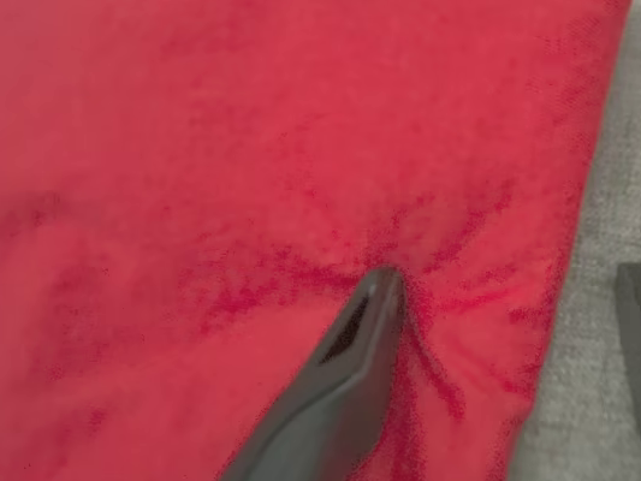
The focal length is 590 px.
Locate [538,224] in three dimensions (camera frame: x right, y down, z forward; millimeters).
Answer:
(35, -3, 91)

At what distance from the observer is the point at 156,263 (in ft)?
0.39

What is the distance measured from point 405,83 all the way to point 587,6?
34 mm

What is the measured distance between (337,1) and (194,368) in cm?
7.1

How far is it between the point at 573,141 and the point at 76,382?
0.312ft

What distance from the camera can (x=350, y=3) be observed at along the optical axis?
11.3cm

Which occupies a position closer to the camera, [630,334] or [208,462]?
[630,334]

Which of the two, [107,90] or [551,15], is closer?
[551,15]

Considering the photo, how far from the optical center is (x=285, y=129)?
115 millimetres

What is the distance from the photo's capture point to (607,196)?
0.300ft

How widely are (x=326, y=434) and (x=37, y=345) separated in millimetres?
65

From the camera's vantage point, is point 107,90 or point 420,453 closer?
point 420,453

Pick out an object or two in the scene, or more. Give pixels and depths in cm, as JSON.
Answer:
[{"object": "red cloth", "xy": [136, 167], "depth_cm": 12.1}]

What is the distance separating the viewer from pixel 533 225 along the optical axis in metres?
0.09

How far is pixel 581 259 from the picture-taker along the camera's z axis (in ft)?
0.30

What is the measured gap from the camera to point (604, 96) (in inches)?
3.65

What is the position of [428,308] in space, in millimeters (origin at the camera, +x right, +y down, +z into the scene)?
(18, 11, 99)

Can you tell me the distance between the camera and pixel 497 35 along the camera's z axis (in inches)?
3.83
